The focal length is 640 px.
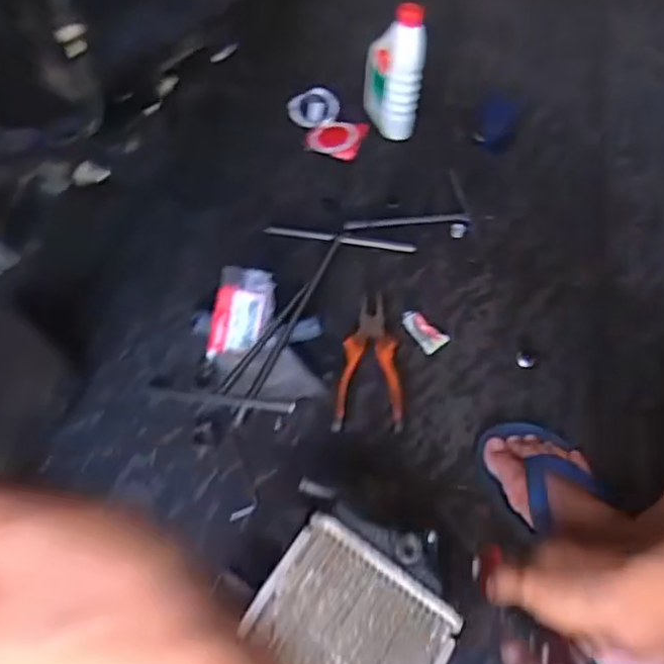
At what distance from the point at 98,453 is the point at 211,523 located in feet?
0.446

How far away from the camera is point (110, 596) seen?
0.225 meters

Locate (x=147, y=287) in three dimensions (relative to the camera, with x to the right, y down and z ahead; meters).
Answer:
(-0.213, -0.056, 0.773)

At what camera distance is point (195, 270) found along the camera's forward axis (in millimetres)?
779

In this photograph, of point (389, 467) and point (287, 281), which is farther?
point (287, 281)

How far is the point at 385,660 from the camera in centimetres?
49.9

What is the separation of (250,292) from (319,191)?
0.682 ft

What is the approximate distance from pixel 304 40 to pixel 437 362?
634mm

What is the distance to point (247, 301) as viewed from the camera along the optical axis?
2.332ft

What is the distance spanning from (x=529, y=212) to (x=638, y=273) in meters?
0.162

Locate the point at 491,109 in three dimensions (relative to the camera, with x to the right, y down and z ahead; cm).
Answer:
(25.0, -34.9, 94.9)

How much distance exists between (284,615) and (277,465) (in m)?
0.177

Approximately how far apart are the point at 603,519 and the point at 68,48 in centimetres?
53.6

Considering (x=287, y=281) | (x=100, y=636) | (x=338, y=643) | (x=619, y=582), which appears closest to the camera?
(x=100, y=636)

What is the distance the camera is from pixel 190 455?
0.656 metres

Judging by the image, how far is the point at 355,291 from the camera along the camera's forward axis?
77.4cm

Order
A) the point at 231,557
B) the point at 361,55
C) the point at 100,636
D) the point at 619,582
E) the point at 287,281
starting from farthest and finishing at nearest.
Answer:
the point at 361,55 → the point at 287,281 → the point at 231,557 → the point at 619,582 → the point at 100,636

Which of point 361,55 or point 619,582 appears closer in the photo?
point 619,582

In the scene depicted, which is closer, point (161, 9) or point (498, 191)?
point (161, 9)

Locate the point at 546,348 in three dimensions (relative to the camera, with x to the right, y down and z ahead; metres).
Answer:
(0.251, 0.018, 0.732)

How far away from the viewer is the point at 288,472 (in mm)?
647

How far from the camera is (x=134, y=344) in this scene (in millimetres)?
726

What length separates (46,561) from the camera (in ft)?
0.730
